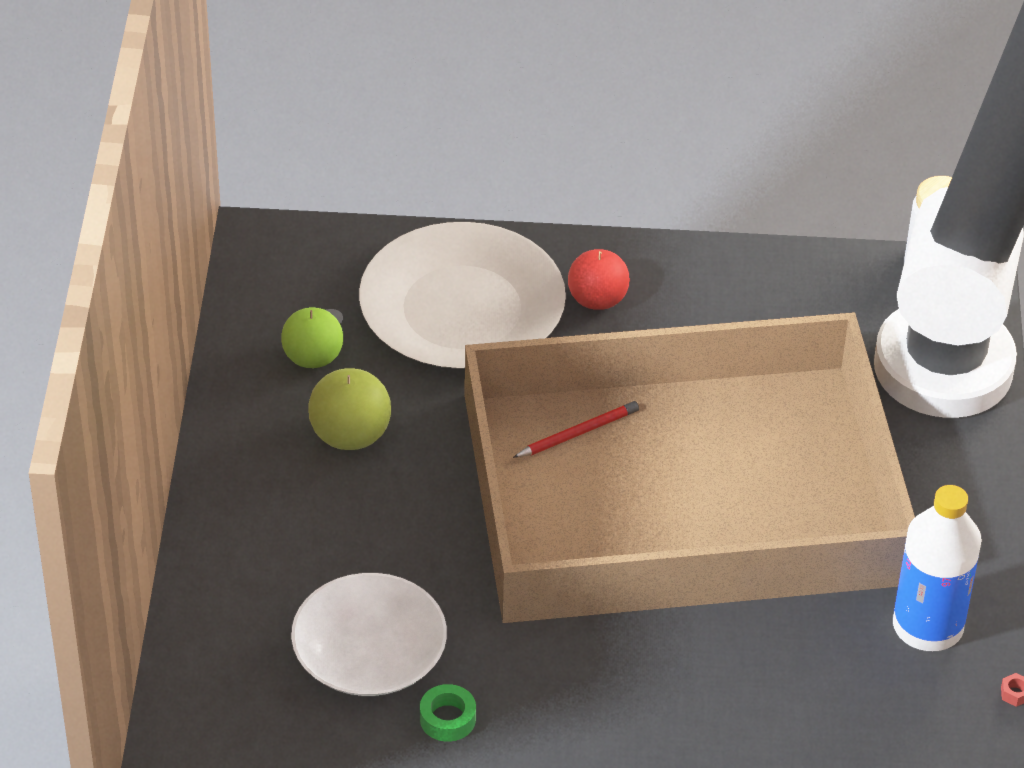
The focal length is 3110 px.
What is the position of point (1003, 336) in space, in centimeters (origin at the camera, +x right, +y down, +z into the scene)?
(50.6, -4.9, 320.2)

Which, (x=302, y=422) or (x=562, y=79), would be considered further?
(x=562, y=79)

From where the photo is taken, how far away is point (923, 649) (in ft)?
9.71

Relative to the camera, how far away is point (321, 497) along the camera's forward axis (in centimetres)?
308.1

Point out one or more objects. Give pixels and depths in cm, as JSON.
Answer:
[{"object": "marker", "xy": [579, 429], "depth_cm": 313.2}]

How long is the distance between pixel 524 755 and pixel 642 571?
0.21 meters

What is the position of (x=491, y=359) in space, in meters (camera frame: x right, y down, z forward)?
(-0.021, -0.025, 3.132)

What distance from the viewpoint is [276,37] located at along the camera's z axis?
15.836 ft

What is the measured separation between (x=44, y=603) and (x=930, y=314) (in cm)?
144.8

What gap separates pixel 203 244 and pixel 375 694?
1.995 feet

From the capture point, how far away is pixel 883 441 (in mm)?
3045

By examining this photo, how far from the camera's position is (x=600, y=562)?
115.42 inches

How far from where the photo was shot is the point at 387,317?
3237mm

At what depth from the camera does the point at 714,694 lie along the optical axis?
2.92m

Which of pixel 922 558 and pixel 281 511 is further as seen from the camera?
pixel 281 511

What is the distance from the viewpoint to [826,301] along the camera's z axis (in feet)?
10.77

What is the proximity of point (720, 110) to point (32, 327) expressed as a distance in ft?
3.62

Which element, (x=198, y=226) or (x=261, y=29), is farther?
(x=261, y=29)
